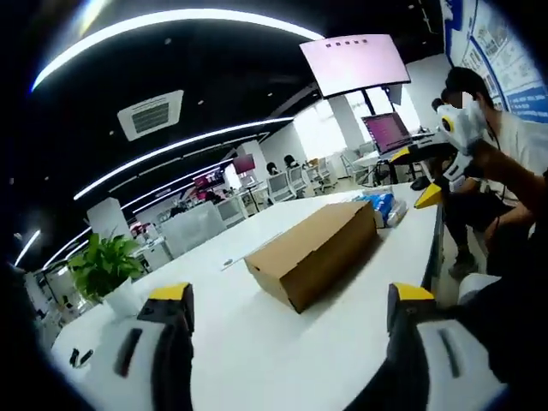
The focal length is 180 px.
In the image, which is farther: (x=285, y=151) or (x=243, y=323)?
(x=285, y=151)

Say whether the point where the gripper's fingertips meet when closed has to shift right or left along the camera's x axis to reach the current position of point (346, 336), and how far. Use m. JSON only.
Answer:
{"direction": "right", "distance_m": 0.084}

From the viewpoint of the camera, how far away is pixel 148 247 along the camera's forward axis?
2.431 metres

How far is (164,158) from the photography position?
160.71 inches

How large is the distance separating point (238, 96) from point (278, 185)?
193.9cm

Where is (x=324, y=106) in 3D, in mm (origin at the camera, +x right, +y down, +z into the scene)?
(1105, -2927, 4593)

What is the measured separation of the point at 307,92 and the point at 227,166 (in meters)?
3.104

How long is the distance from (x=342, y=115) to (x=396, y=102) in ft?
11.189

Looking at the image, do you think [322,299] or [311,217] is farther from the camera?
[311,217]

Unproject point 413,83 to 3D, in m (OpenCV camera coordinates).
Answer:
(2.709, -2.643, 2.434)

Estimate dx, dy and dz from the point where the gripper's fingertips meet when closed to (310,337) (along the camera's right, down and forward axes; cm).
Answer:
(3.7, 14.0, 8.9)

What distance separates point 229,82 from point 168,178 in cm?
385.0

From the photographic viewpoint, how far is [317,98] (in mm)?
4497

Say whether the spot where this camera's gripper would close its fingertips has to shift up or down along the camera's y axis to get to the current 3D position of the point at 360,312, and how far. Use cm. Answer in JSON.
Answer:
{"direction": "down", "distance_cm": 10.7}

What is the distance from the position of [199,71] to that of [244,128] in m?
3.048

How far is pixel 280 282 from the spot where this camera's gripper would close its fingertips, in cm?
15.1

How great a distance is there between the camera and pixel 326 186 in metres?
4.942

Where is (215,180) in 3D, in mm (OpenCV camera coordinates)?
(-1472, -563, 3502)

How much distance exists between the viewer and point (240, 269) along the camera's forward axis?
0.526 metres

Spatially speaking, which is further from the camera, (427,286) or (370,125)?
(370,125)

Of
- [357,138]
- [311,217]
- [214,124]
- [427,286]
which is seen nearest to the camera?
[427,286]

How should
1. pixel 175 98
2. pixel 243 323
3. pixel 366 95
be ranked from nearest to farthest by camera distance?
pixel 243 323 < pixel 366 95 < pixel 175 98

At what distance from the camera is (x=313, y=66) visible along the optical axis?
0.728 metres

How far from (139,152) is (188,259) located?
3.476m

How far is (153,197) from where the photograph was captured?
14.617 feet

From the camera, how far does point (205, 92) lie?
223.9 centimetres

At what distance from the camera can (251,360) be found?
0.196 m
